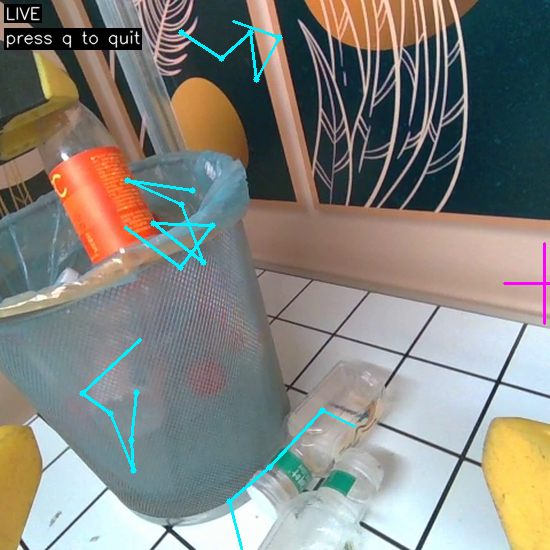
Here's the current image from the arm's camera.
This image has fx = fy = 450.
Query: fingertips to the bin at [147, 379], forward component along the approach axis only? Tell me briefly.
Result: Approximately 18.9 centimeters.
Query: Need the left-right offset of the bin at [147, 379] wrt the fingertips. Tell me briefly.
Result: Approximately 7.5 centimeters left.
